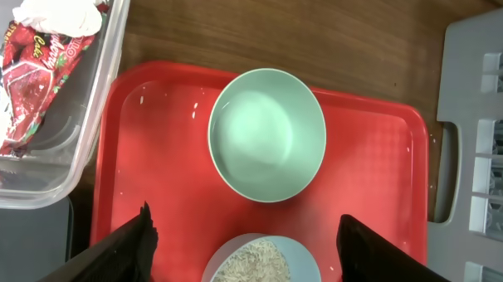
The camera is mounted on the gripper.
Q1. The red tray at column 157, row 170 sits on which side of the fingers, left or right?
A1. Left

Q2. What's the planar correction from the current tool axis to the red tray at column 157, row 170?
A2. 3.2 inches to the left; 2.6 inches down

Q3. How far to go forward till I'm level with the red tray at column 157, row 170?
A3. 5.4 inches

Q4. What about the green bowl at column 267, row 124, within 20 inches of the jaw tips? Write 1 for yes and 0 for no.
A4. 1

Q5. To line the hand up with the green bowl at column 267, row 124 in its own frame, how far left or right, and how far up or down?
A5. 0.9 inches to the right; 1.9 inches down

